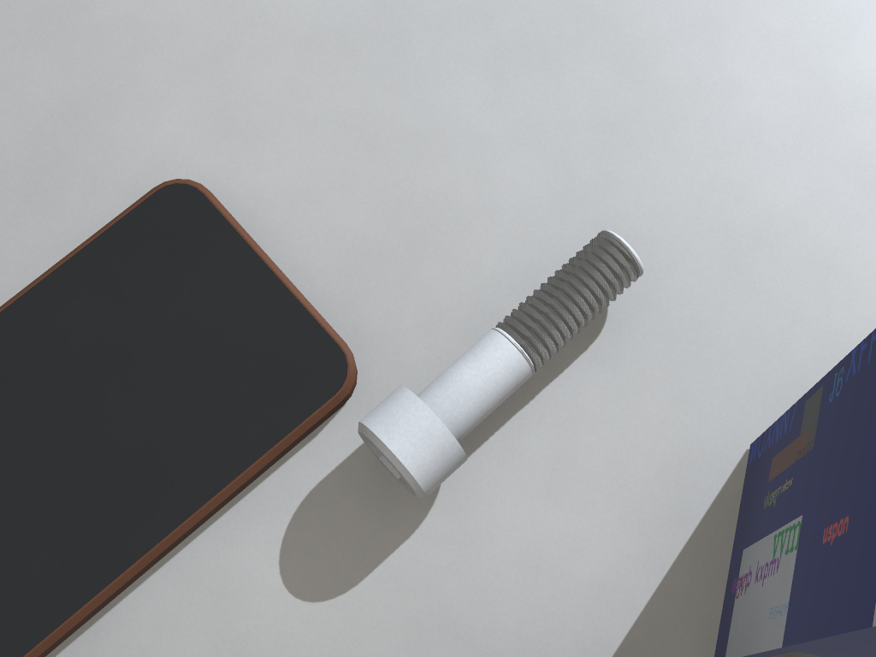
1. distance camera the bolt @ (494, 367)
A rough figure will do.
roughly 13 inches
2. Is the spot at pixel (90, 340) at less than 30 inches from the camera? (Y/N)
Y
3. what depth is the spot at pixel (396, 390) at
A rough figure will do.
roughly 13 inches
4. Tell me if the spot at pixel (825, 545) is farther away than the spot at pixel (559, 299). (Y/N)
N
5. camera to the spot at pixel (555, 213) distance pls
A rough figure will do.
roughly 14 inches
6. Quick one: depth of the spot at pixel (593, 287)? A rough figure will do.
roughly 13 inches
7. Looking at this photo, what's the depth of the spot at pixel (567, 330)? A rough figure will do.
roughly 13 inches
8. How far would I have to move to get from the bolt @ (494, 367) to the spot at pixel (90, 340) in a straight line? A rough figure will do.
roughly 4 inches
